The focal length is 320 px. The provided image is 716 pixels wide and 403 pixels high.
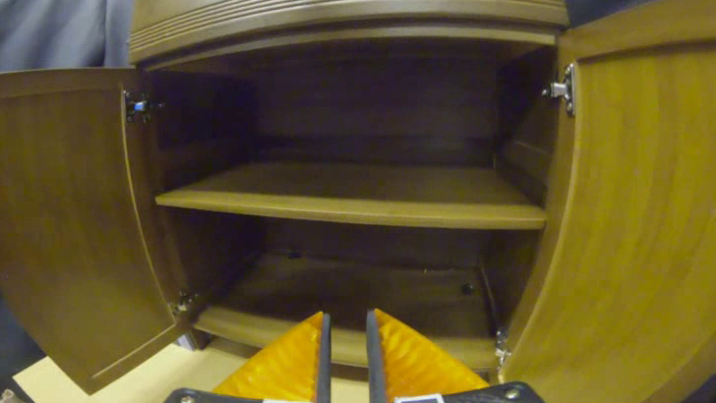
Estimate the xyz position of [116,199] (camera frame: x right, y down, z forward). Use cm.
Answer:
(-30.8, 0.1, 32.0)

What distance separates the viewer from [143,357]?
348mm

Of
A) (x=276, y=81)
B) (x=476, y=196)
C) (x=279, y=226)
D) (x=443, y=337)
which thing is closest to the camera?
(x=476, y=196)

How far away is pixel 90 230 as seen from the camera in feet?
0.92

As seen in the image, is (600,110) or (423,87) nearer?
(600,110)

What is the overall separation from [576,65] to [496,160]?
1.125ft

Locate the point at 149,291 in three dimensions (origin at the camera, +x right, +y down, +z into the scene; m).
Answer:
(-0.303, 0.156, 0.374)

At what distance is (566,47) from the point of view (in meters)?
0.22

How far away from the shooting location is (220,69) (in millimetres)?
426

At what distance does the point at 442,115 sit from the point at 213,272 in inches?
21.24

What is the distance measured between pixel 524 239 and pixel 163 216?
20.43 inches

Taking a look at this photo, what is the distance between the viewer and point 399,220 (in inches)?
12.77

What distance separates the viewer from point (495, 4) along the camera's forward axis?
0.22 meters

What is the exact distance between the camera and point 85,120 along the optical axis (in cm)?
25.6

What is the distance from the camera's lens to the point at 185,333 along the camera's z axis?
445 millimetres

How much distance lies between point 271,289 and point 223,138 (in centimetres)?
35.2

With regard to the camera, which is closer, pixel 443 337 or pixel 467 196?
pixel 467 196

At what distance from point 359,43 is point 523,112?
25.1 centimetres

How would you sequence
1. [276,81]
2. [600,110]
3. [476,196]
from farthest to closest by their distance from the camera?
[276,81] → [476,196] → [600,110]

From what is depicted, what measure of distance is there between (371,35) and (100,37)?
0.76m

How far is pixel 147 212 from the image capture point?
371 millimetres

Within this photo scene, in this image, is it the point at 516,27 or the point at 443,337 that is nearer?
the point at 516,27

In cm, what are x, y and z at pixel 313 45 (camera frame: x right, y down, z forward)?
(-4.8, -19.6, 31.0)
